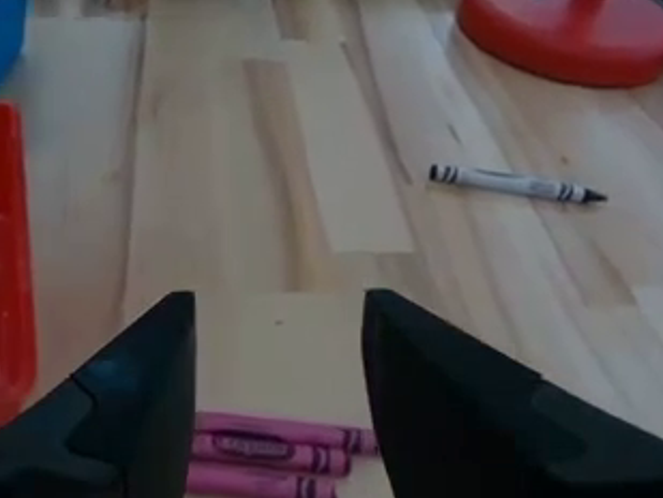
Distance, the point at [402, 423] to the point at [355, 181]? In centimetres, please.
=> 28.6
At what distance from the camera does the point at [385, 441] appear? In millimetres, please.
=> 99
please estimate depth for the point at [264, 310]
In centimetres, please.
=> 29.7
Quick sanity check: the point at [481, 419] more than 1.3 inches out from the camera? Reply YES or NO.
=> YES
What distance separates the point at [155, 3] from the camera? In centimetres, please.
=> 48.2
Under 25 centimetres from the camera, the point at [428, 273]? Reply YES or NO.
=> NO
